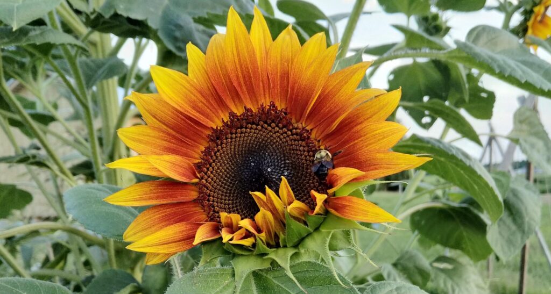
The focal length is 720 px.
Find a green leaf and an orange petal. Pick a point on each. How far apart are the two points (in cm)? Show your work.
Green leaf: pixel (457, 171), depth ≈ 52.6 cm
Orange petal: pixel (244, 62), depth ≈ 38.2 cm
Difference across the image ≈ 16.3 cm
Depth difference = 52.6 − 38.2 = 14.4 cm
Distance = √(difference across the image² + depth difference²) = √(16.3² + 14.4²) = 21.7 cm
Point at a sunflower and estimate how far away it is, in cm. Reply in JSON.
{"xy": [255, 142], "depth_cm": 41.1}
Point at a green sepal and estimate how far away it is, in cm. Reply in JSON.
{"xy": [295, 230], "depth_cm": 34.4}
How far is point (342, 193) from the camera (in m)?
0.350
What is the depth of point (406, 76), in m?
0.689
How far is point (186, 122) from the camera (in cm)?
39.9
